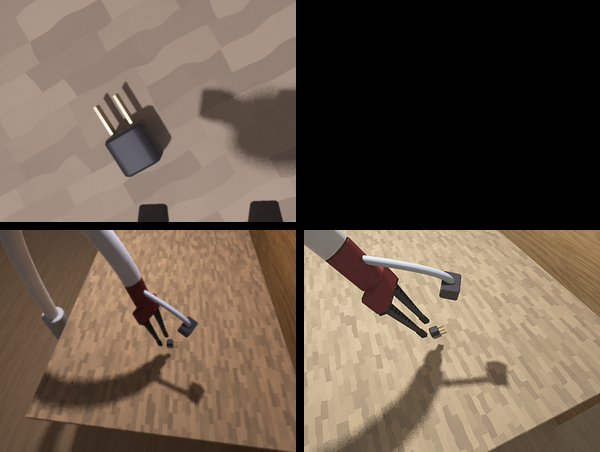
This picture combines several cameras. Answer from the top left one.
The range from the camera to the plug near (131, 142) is 18.2 cm.
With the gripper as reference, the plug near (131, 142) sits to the left.
